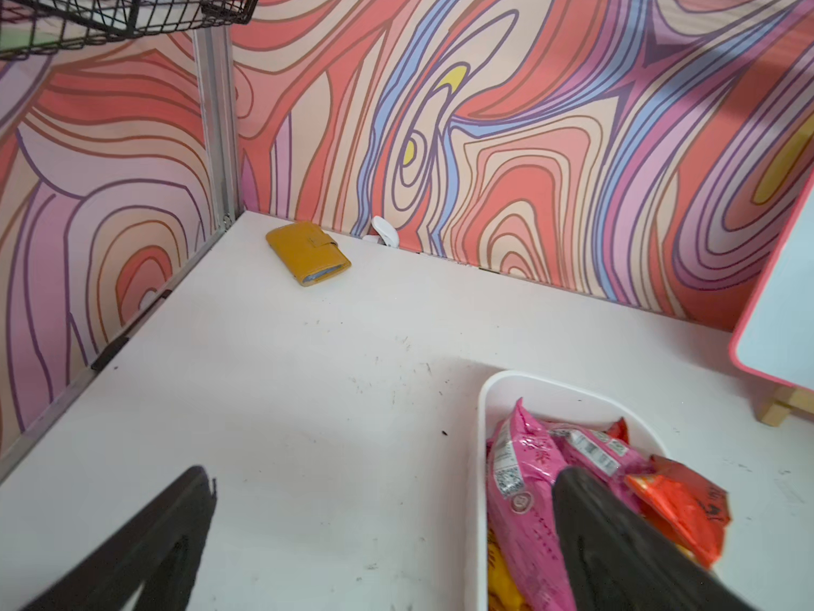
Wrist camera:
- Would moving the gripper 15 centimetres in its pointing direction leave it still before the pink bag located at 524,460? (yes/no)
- No
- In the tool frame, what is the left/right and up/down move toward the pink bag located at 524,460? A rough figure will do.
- Move the gripper 10 centimetres to the right and 12 centimetres down.
